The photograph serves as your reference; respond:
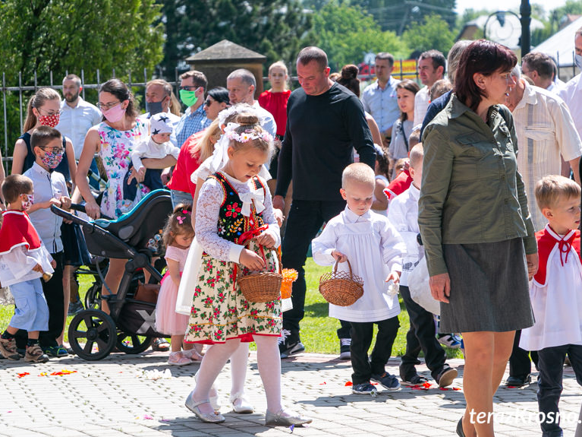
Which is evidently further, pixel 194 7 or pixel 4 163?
pixel 194 7

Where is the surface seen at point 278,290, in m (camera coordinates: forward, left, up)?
(5.27, 0.07, -0.42)

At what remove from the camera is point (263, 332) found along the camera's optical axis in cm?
538

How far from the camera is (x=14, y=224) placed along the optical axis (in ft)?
24.7

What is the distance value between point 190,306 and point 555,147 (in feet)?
9.42

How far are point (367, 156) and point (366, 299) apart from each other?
1541 millimetres

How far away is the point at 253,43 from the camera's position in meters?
46.5

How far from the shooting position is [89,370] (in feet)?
23.8

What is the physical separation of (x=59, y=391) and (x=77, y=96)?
226 inches

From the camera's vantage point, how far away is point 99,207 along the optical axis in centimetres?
827

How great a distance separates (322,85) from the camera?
24.7 feet

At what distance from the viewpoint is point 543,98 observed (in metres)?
6.38

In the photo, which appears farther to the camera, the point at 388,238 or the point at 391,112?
the point at 391,112

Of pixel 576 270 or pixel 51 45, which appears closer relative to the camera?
pixel 576 270

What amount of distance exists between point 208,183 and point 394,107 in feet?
22.2

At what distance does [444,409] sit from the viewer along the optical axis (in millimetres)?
5661

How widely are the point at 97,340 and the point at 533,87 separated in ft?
13.5

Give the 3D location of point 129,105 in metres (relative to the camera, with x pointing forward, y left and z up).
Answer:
(8.68, 1.56, 1.09)

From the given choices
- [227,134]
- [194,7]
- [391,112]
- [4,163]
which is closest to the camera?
[227,134]

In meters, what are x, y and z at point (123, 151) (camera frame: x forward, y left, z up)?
(8.61, 1.60, 0.64)

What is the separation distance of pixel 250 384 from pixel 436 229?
2.60m

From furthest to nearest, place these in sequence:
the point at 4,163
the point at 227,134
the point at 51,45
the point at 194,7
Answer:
the point at 194,7
the point at 51,45
the point at 4,163
the point at 227,134

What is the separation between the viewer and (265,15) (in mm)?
47487
